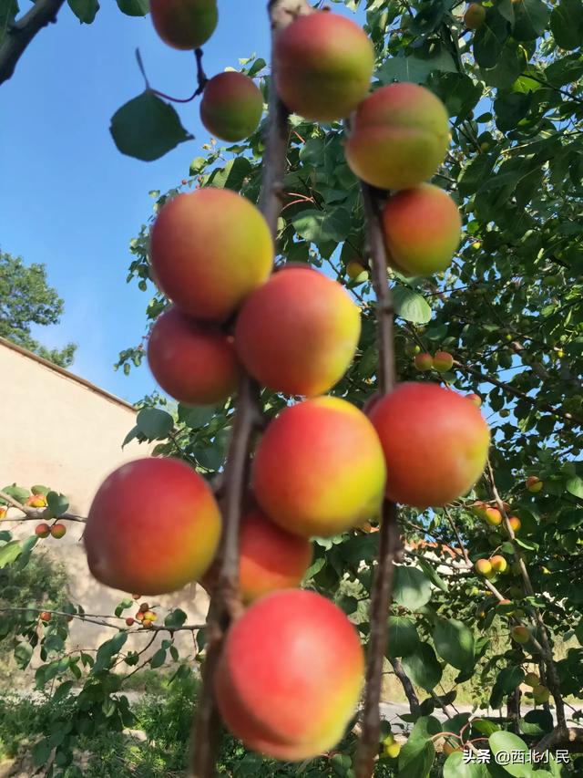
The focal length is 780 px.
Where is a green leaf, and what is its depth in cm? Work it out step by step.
Position in the image: (147, 128)
Endpoints: (111, 124), (191, 136)
Span in pixels = sqrt((191 - 111)^2 + (136 - 124)^2) = 81 px
Real span ≈ 4.0 cm
Depth = focal length * real span / span in pixels = 780 * 4.0 / 81 = 38.5 cm
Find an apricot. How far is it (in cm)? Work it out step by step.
Position in the image: (291, 675)
Endpoints: (276, 757), (303, 591)
Span in pixels = sqrt((303 - 276)^2 + (757 - 591)^2) = 168 px
Real span ≈ 5.3 cm
Depth = focal length * real span / span in pixels = 780 * 5.3 / 168 = 24.6 cm
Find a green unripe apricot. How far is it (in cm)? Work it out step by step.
Position in the image: (231, 106)
Endpoints: (231, 70), (231, 142)
Span in pixels = 142 - 70 = 72 px
Real span ≈ 3.7 cm
Depth = focal length * real span / span in pixels = 780 * 3.7 / 72 = 40.1 cm
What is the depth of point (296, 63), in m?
0.33
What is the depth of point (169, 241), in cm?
30.6
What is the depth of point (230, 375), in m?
0.32
